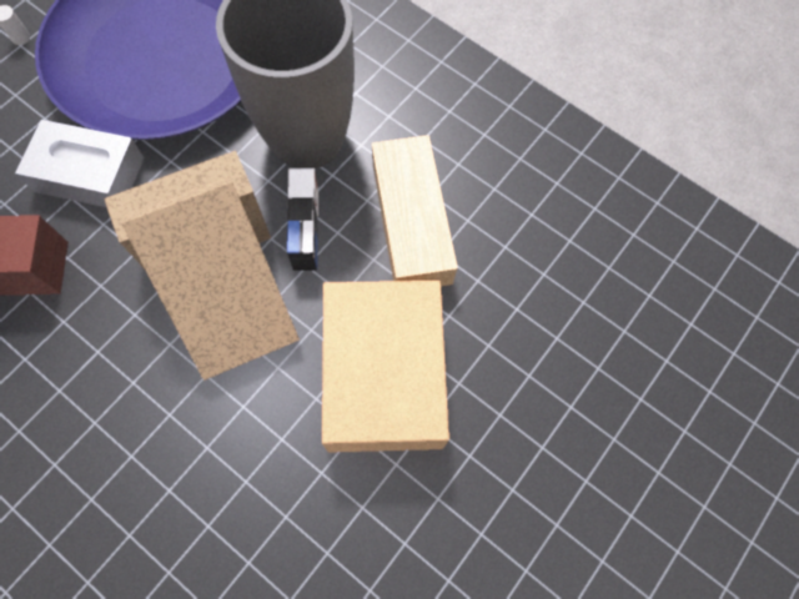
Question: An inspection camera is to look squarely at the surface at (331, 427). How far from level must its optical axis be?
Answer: 90 deg.

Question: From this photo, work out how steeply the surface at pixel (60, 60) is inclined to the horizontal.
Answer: 32 deg.

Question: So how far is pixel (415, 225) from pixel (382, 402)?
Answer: 14.5 centimetres.

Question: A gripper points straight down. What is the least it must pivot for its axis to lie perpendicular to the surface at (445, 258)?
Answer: 0 deg.

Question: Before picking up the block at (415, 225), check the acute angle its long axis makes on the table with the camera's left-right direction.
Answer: 80 deg.

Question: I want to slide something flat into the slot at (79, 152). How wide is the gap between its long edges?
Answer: 1.7 centimetres.

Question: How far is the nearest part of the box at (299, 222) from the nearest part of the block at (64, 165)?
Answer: 13.5 centimetres.

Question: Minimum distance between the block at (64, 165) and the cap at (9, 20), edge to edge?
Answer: 11.3 centimetres.

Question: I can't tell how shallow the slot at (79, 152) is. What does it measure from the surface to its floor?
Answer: 0.7 centimetres.

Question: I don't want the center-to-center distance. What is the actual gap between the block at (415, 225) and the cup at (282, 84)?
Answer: 2.3 centimetres.

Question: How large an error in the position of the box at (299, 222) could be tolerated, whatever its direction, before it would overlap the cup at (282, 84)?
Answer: 1.2 centimetres.

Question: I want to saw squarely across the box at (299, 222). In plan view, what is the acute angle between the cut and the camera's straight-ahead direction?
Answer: 88 deg.

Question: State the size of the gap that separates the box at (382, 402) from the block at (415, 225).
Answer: 1.0 centimetres.

